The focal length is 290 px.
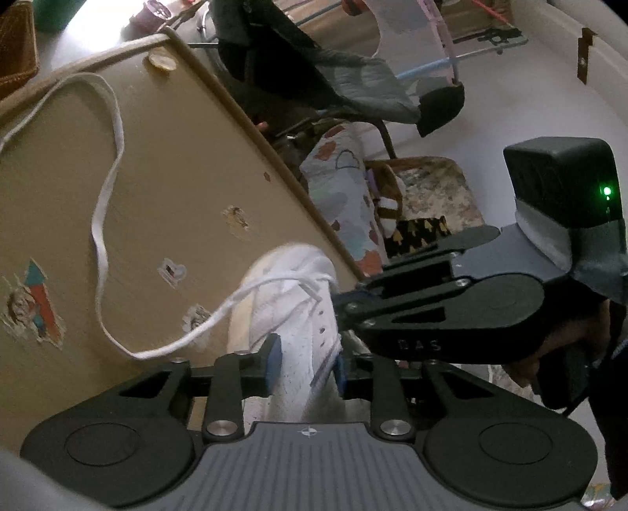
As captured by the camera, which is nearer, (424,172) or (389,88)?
(389,88)

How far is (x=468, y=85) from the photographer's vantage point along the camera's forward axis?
1.746 meters

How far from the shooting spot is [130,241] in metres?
0.143

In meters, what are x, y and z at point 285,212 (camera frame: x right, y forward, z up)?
(-0.028, 0.331, 0.069)

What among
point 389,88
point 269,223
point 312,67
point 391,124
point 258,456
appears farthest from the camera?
point 391,124

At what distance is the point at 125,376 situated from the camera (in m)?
0.116

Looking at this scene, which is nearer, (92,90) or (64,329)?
(64,329)

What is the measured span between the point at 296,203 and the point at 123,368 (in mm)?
295

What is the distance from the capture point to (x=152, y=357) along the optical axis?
130 mm

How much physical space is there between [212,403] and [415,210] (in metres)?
1.538

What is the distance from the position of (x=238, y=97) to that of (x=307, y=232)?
2.151 ft

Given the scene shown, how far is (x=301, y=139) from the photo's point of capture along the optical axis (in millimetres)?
1285

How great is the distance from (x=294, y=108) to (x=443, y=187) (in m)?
0.911

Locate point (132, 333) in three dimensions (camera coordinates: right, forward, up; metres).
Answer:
(-0.091, 0.129, -0.031)

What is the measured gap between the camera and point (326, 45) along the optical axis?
2.126 meters

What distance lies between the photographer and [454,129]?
1.726m

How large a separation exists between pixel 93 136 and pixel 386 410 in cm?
20.3

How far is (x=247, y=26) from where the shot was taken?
1.761 ft

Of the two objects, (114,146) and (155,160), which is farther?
(155,160)

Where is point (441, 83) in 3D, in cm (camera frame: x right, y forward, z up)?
(73.7, 128.2, 106.4)

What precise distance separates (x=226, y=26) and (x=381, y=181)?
93.3cm

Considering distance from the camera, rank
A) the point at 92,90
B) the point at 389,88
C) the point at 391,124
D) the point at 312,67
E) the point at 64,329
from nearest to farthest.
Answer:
the point at 64,329 < the point at 92,90 < the point at 312,67 < the point at 389,88 < the point at 391,124

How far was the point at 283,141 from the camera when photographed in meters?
1.285
